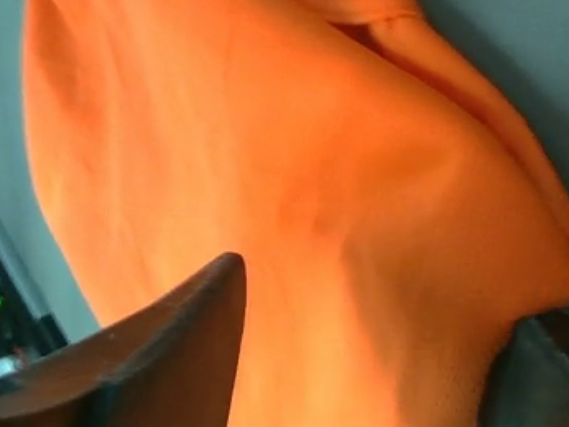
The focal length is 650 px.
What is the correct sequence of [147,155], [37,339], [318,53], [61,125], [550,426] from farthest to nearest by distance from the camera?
[37,339]
[61,125]
[147,155]
[318,53]
[550,426]

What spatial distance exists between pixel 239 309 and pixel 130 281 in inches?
4.81

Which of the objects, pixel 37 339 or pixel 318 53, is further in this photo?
pixel 37 339

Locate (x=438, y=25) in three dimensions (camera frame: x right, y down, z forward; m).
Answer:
(0.033, -0.041, 0.134)

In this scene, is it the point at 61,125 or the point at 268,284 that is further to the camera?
the point at 61,125

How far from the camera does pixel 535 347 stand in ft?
0.30

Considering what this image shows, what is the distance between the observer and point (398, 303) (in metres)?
0.14

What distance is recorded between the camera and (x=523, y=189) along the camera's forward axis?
0.12 m

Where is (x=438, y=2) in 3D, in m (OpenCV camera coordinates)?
(0.033, -0.045, 0.133)

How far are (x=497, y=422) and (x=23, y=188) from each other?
17.29 inches

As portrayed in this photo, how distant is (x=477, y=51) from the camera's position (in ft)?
0.42

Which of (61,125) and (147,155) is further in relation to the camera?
(61,125)

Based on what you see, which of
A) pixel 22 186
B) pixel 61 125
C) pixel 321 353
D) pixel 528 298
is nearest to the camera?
pixel 528 298

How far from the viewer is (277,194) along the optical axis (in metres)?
0.16

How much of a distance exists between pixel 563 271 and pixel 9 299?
566 millimetres

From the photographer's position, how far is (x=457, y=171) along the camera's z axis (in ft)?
0.39

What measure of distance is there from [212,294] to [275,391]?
0.257 feet

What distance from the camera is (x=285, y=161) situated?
0.518 ft

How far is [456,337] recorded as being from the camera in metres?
0.13

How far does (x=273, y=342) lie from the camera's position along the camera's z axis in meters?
0.18

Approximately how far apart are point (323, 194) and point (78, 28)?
0.15m

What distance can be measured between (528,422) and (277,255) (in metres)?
0.09

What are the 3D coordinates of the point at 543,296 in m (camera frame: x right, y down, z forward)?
(0.048, 0.015, 0.114)
